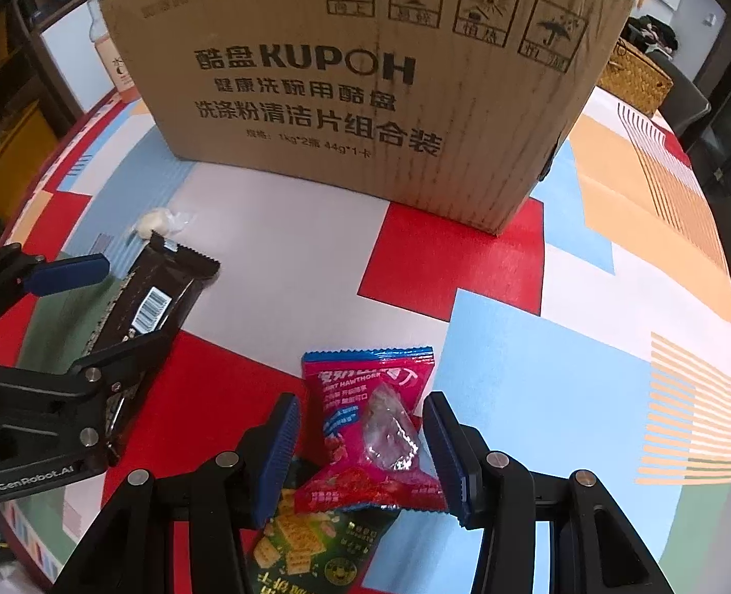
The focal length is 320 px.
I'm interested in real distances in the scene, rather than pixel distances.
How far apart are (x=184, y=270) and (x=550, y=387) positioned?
0.661 ft

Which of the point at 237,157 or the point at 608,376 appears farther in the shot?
the point at 237,157

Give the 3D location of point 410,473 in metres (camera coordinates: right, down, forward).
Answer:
(0.017, 0.064, 0.101)

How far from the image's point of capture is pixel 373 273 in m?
0.161

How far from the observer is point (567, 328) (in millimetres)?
152

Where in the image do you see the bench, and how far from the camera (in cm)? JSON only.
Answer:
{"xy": [587, 372], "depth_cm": 14.2}

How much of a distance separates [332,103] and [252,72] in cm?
4.1

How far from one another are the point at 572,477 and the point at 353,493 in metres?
0.070

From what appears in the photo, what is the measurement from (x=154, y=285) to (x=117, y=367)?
0.187 feet

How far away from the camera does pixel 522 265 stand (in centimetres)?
16.6

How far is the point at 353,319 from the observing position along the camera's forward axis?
15.2 cm

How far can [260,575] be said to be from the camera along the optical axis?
9.3 centimetres

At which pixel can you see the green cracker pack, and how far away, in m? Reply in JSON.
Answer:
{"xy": [306, 550], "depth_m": 0.101}

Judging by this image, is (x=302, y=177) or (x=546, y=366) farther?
(x=302, y=177)

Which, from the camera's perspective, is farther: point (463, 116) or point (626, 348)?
point (626, 348)

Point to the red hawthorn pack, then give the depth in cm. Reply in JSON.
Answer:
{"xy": [372, 438], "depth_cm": 11.0}

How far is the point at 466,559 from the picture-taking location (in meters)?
0.106

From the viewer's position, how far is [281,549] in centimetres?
10.0

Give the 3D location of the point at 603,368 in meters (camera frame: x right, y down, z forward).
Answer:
(0.140, 0.040, 0.143)

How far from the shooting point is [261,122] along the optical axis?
14.2 centimetres
